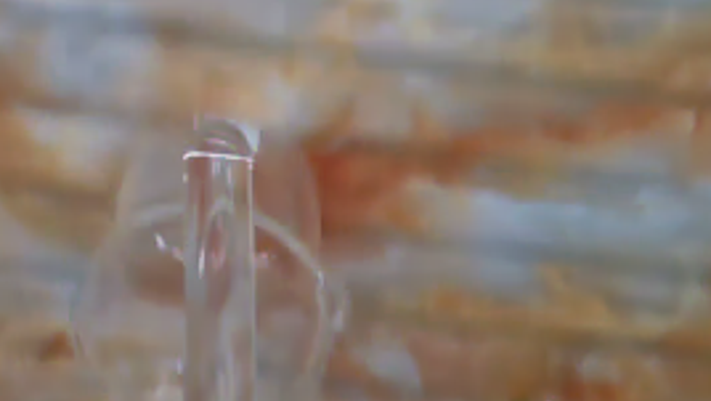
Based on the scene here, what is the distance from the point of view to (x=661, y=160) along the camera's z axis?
1.751 feet

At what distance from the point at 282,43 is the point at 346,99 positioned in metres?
0.037

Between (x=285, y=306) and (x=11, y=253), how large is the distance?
0.420ft

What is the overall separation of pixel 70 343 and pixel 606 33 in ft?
0.914

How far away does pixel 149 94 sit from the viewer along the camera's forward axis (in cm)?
51.0

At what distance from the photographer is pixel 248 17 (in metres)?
0.499

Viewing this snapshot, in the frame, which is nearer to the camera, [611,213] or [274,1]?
[274,1]

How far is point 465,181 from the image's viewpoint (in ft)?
1.750

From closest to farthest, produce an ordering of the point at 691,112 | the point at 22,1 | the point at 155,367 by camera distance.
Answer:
the point at 22,1
the point at 691,112
the point at 155,367

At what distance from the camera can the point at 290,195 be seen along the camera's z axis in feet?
1.745

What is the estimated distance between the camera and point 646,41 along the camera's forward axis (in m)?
0.512

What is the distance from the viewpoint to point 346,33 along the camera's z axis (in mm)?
504

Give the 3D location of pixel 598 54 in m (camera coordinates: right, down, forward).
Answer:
(0.101, -0.061, 0.513)

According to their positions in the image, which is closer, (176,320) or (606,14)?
(606,14)

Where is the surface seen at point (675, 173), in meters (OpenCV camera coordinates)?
(0.138, -0.011, 0.537)

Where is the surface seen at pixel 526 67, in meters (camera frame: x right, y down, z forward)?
(0.072, -0.056, 0.514)

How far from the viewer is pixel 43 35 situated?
497 millimetres

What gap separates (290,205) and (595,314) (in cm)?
15.0

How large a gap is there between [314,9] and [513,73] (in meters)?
0.089

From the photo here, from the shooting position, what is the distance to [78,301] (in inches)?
21.55

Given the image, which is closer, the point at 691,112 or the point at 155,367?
the point at 691,112

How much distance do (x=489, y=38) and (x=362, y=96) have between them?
5.8 cm

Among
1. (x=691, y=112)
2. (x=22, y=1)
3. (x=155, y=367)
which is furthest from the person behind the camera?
(x=155, y=367)
